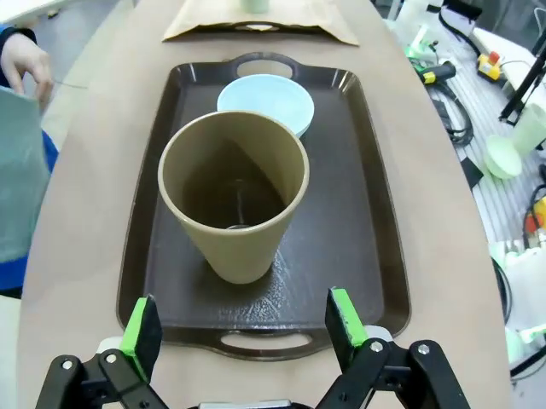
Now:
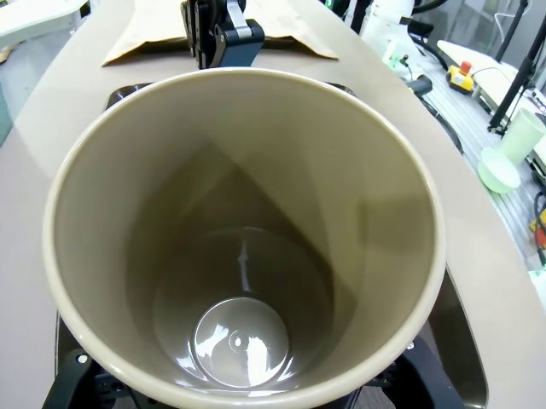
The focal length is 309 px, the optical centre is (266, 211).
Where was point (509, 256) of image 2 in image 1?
[469, 225]
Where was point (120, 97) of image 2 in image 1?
[179, 74]
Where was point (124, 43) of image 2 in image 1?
[180, 23]
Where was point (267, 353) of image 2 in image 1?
hidden
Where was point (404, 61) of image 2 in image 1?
[433, 47]
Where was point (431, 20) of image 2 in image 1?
[483, 3]
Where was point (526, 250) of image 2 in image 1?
[516, 233]
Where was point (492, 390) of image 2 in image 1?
[426, 322]
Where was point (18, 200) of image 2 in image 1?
[99, 144]
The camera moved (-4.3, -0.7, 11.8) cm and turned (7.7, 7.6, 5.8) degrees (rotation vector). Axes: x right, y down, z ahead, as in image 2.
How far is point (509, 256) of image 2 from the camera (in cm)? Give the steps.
Same point in image 1: (469, 225)
Lens distortion: too large to triangulate
Depth ≈ 26.6 cm
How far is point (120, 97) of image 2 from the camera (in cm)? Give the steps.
Same point in image 1: (179, 74)
Lens distortion: too large to triangulate
Depth ≈ 30.0 cm
